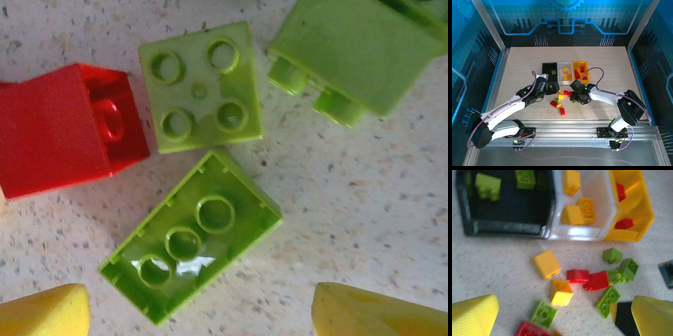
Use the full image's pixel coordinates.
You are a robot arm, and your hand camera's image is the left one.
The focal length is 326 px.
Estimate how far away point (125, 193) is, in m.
0.13
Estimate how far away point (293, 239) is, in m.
0.12
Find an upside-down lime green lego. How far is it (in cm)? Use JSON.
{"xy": [193, 235], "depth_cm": 11.2}
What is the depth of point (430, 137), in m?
0.10
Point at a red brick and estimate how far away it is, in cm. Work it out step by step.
Pixel: (54, 131)
Edge pixels: (44, 74), (74, 184)
Apparent size = sqrt((74 - 44)**2 + (184 - 74)**2) = 114 px
True size ~ 3.1 cm
Distance = focal length * true size / apparent size = 326 * 3.1 / 114 = 8.9 cm
